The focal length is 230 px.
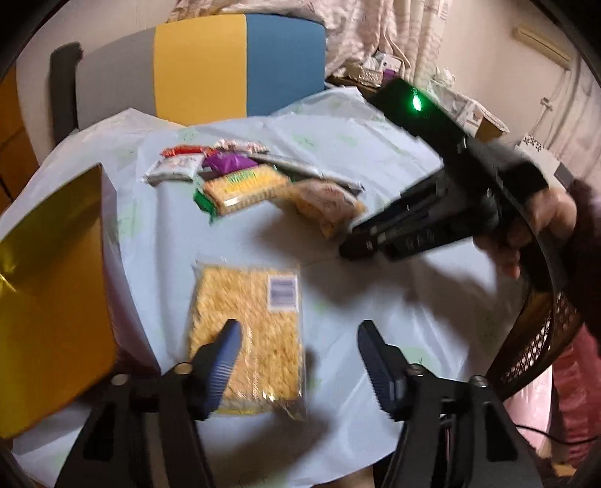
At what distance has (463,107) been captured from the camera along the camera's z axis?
1.077m

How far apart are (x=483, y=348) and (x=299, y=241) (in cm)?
22.3

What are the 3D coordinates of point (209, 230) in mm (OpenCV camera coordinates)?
(-85, -30, 209)

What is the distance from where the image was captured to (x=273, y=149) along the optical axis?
1.071ft

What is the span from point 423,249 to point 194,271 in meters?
0.174

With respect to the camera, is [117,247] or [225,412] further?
[117,247]

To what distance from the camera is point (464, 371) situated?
6.00 inches

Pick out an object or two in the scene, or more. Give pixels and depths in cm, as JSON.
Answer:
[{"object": "table", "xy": [375, 285], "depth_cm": 19.7}]

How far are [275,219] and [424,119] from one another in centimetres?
17.0

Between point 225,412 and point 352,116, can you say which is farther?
point 352,116

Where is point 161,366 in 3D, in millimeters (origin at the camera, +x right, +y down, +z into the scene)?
(-98, 75, 132)

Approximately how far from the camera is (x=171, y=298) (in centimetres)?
16.2

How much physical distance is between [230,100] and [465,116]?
5.271ft

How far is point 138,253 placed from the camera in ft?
0.601

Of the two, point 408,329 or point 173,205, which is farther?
point 173,205

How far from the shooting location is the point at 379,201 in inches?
10.97

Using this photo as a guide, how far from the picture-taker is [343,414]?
129 millimetres

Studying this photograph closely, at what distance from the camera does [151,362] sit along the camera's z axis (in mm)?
126
